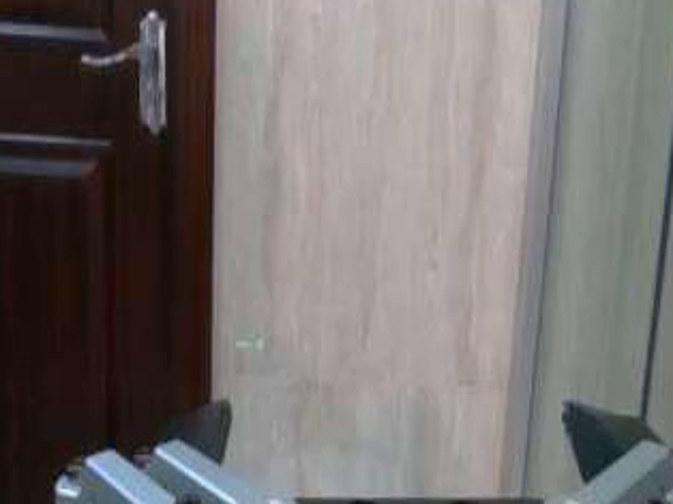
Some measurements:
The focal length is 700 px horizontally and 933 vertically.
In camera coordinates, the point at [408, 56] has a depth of 109.6 centimeters.
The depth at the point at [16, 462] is 133.3 centimeters.
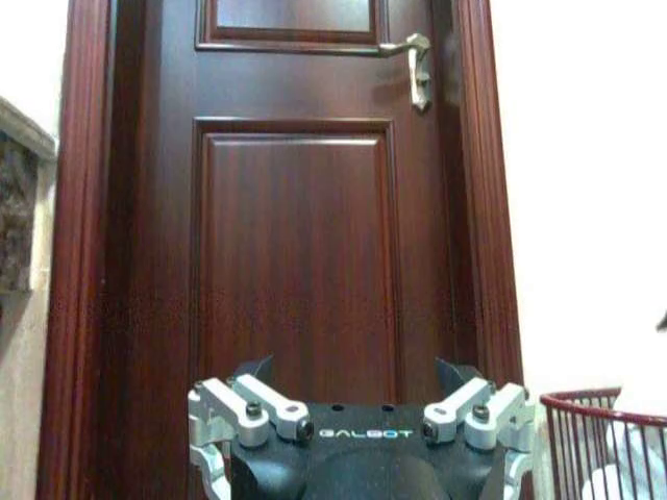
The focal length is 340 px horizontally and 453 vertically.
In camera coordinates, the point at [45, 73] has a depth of 66.3 centimeters.
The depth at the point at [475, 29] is 71.6 centimeters.
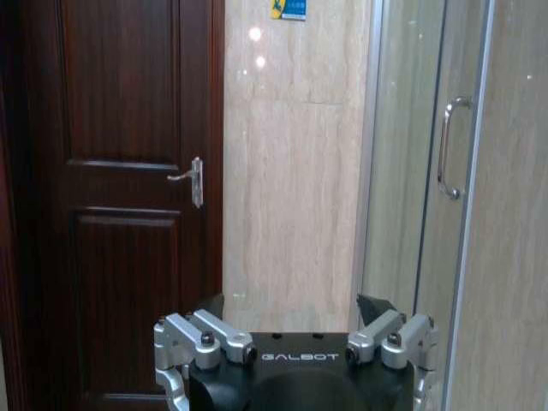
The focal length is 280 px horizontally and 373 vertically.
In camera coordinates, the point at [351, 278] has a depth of 110.6 centimeters.
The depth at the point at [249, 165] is 103.5 centimeters.
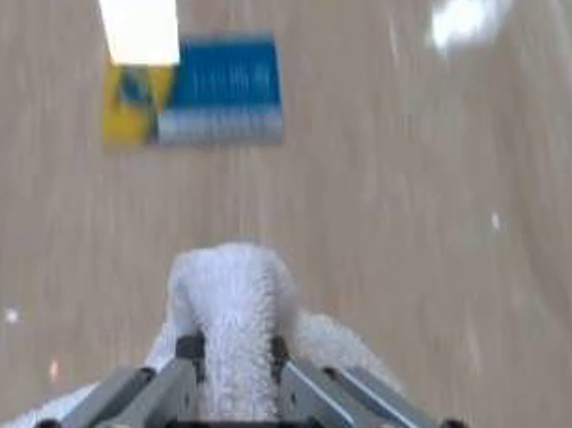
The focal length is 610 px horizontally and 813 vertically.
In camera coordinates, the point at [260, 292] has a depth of 19.8 centimeters.
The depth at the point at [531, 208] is 40.1 centimeters.
